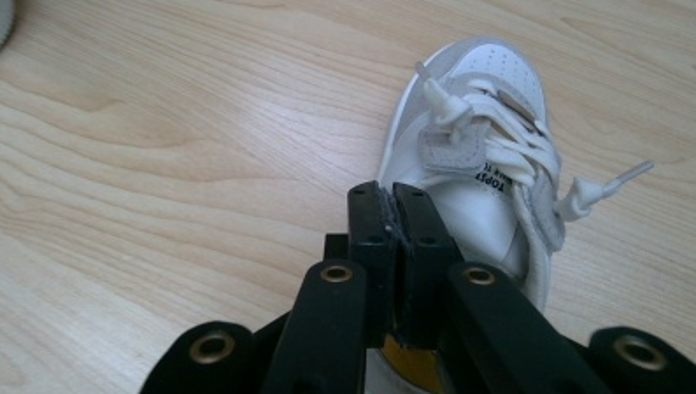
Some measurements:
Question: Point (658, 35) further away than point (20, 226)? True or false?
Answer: true

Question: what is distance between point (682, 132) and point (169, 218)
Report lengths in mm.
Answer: approximately 267 mm

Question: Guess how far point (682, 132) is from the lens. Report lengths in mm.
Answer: approximately 197 mm

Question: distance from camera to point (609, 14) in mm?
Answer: approximately 223 mm

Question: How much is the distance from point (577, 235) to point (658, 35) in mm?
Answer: approximately 138 mm

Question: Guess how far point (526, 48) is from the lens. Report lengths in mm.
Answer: approximately 216 mm

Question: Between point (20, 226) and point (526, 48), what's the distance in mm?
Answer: approximately 281 mm

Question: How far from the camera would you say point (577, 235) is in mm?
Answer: approximately 179 mm

